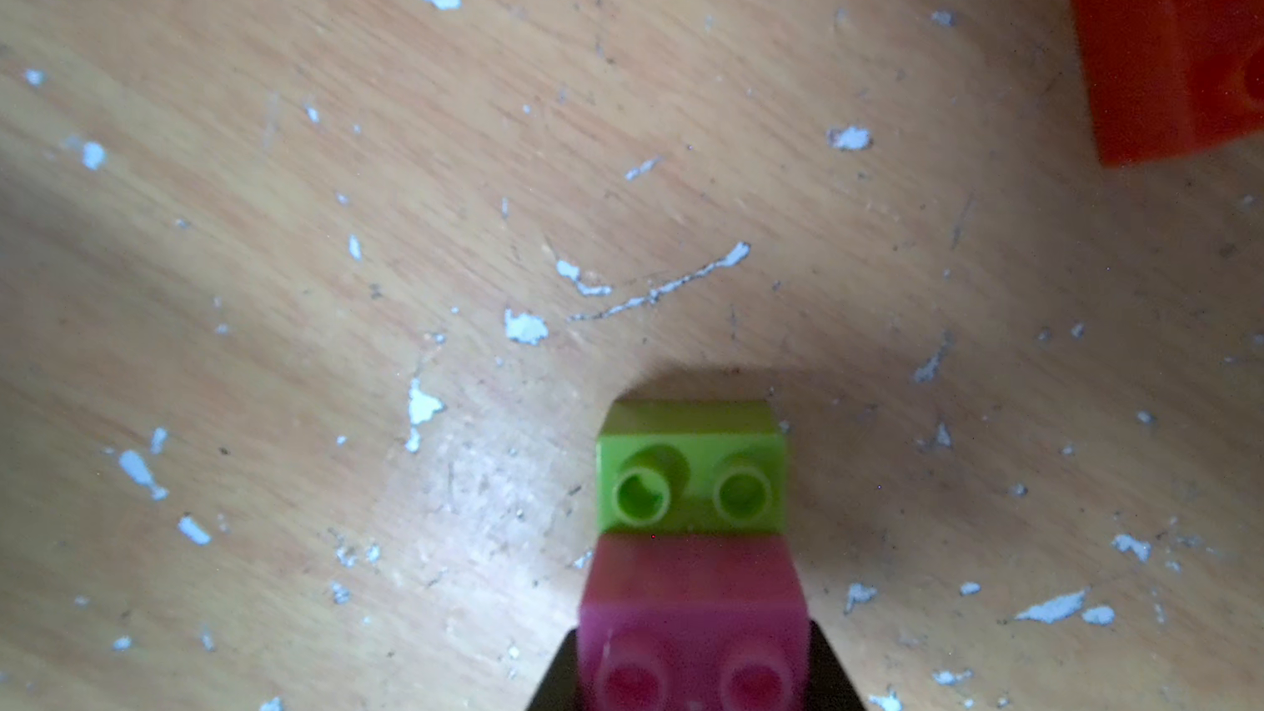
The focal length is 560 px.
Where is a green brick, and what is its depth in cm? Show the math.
Pixel: (689, 483)
Edge pixels: (597, 467), (785, 467)
Span in pixels = 785 - 597 = 188 px
Physical span: about 3.1 cm
Distance from the camera = focal length * physical span / span in pixels = 560 * 3.1 / 188 = 9.2 cm
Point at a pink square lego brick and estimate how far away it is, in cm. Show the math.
Pixel: (694, 698)
Edge pixels: (580, 681), (806, 683)
Span in pixels = sqrt((806 - 580)^2 + (683 - 681)^2) = 226 px
Physical span: about 3.0 cm
Distance from the camera = focal length * physical span / span in pixels = 560 * 3.0 / 226 = 7.4 cm
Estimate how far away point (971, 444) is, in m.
0.11
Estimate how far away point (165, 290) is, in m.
0.11
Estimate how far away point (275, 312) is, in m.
0.11
